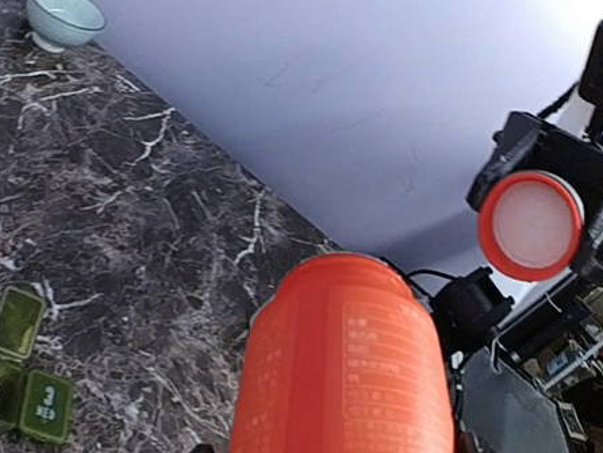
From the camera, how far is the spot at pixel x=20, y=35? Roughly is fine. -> About 0.47 meters.
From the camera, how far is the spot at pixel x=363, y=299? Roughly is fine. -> About 0.10 meters.
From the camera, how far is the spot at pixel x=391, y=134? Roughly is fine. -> About 0.68 meters.
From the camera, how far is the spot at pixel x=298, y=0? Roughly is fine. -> About 0.61 meters.
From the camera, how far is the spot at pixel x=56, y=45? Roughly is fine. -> About 0.49 meters.
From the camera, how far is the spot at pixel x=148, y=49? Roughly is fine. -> About 0.67 meters.
